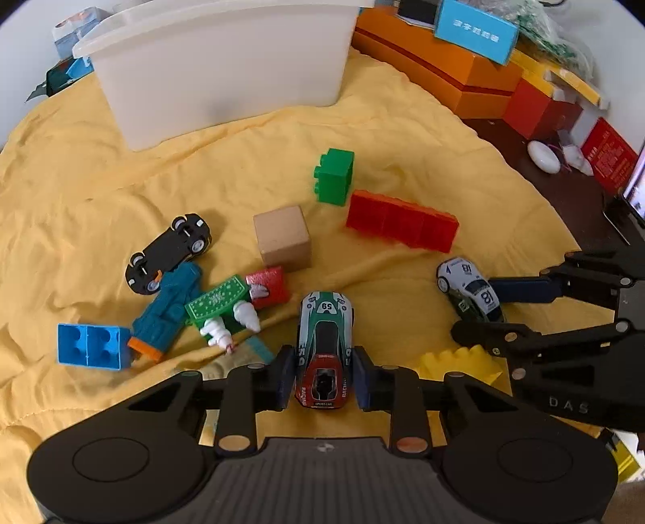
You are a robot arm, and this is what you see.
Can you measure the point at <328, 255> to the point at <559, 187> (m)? 0.329
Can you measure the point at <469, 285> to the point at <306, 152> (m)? 0.163
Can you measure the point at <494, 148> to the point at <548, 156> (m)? 0.113
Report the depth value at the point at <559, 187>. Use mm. 282
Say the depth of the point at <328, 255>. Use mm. 188
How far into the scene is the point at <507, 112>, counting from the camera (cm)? 33.2
